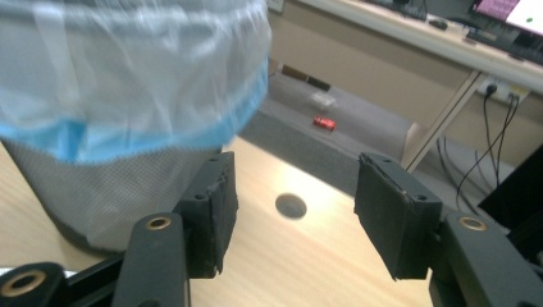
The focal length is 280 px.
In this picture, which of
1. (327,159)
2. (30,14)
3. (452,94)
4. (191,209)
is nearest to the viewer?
(191,209)

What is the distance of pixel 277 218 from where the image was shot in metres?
0.409

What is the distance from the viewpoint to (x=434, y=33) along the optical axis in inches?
47.21

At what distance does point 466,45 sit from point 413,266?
1.435 meters

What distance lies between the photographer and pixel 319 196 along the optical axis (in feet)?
1.515

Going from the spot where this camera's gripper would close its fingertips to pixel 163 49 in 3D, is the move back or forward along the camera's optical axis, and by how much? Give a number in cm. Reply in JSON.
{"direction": "forward", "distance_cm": 3.3}

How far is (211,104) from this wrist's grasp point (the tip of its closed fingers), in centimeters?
9.2

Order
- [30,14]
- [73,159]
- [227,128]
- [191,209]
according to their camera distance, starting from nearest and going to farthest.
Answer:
[191,209] < [30,14] < [73,159] < [227,128]

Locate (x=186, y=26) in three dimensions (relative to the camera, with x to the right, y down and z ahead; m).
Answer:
(-0.045, -0.069, 0.148)

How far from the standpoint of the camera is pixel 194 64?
155mm

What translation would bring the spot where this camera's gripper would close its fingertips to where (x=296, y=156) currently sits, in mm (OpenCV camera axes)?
(132, 4, 1396)

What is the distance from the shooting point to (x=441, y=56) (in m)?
1.225

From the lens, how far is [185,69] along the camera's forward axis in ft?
0.512

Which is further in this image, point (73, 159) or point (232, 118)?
point (232, 118)

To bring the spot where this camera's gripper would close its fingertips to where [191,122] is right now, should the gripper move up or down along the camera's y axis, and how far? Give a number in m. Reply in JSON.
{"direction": "up", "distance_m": 0.029}

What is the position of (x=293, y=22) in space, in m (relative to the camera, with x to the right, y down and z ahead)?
(0.123, -0.689, 1.445)

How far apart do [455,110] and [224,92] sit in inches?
56.17

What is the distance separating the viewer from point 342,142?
1726 millimetres

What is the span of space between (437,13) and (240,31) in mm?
1769

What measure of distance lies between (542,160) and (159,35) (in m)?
1.404

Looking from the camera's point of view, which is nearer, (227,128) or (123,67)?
(123,67)

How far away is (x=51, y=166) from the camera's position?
0.713ft

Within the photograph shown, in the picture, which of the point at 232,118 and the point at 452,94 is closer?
the point at 232,118

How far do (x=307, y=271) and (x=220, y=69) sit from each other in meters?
0.286

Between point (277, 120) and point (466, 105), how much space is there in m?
0.981

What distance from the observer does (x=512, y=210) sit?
46.49 inches

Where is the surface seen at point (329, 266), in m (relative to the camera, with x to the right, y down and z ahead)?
(0.079, 0.149, 0.367)
